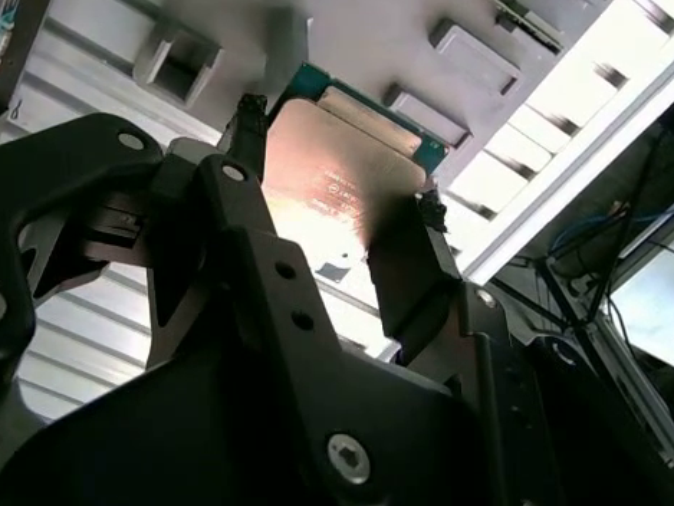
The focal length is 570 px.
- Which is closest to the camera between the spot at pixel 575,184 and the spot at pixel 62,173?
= spot at pixel 62,173
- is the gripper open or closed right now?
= it's partly open, with its fingers apart on either side of a processor.
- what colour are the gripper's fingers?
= mostly black
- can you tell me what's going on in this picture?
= a black robot gripper has its fingers around a computer processor with a shiny metal lid, above a pale surface with ridged metal panels nearby.
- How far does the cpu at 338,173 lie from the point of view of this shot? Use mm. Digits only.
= 152
